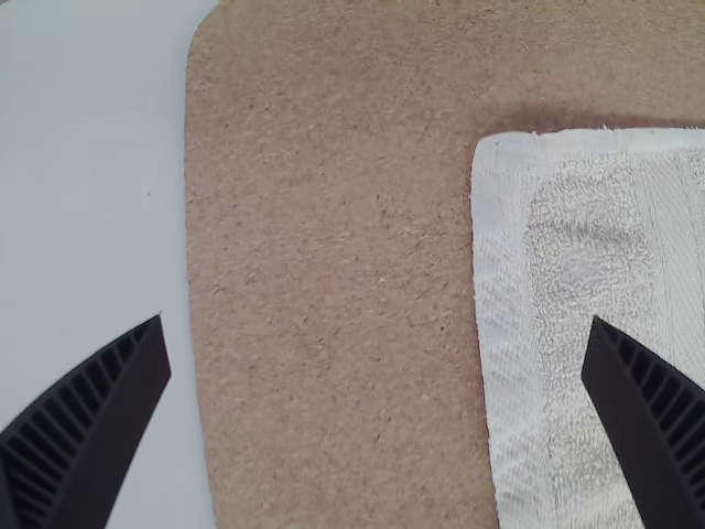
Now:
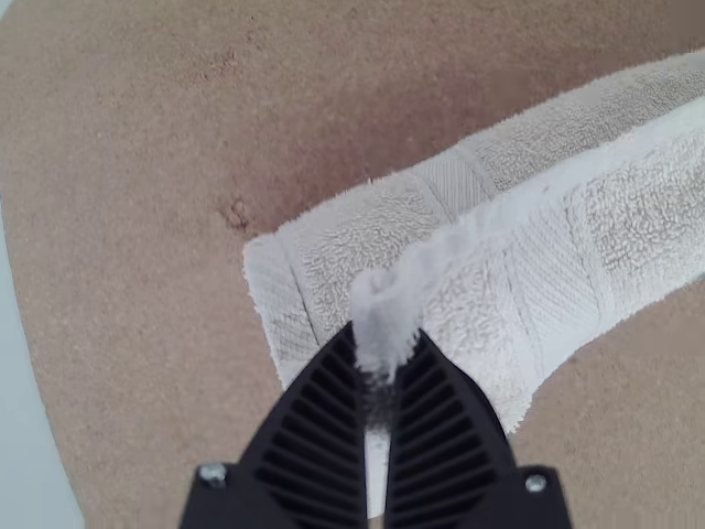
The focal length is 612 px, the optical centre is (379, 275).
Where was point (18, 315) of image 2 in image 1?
[207, 490]
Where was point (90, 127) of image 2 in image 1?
[369, 266]
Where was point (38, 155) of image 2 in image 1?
[270, 279]
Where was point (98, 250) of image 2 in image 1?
[364, 447]
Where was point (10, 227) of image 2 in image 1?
[209, 370]
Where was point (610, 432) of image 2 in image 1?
out of view
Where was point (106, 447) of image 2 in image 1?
out of view
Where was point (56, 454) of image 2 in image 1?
out of view
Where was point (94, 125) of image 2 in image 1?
[375, 265]
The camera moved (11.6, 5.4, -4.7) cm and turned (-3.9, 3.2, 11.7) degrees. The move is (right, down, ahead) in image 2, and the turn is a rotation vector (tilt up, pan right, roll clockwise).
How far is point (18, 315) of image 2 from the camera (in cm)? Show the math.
Same point in image 1: (207, 490)
Lens distortion: too large to triangulate
Depth by eye: about 23.9 cm
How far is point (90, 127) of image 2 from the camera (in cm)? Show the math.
Same point in image 1: (369, 266)
Lens distortion: too large to triangulate
Depth by eye: about 24.2 cm
